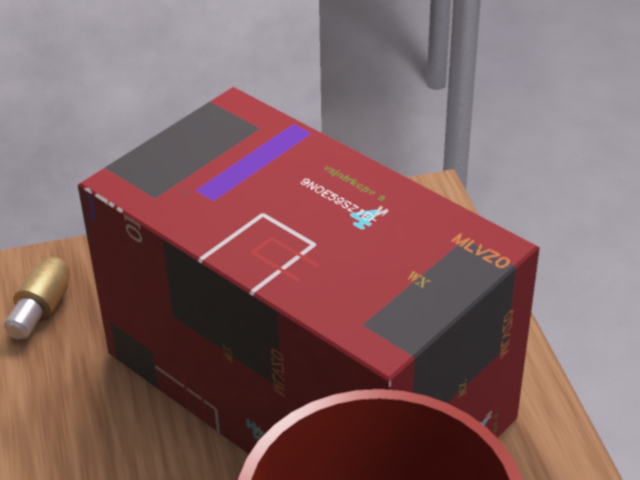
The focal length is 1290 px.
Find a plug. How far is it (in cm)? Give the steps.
Position in the image: (37, 297)
Opposite edges: (20, 287), (53, 309)
Span in pixels = sqrt((53 - 20)^2 + (309 - 287)^2) = 40 px
Physical span ≈ 1.4 cm
Distance from the camera = focal length * physical span / span in pixels = 1290 * 1.4 / 40 = 45.1 cm
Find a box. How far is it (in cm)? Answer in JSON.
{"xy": [299, 275], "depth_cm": 37.7}
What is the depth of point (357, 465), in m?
0.348
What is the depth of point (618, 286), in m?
1.527
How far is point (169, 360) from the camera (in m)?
0.432
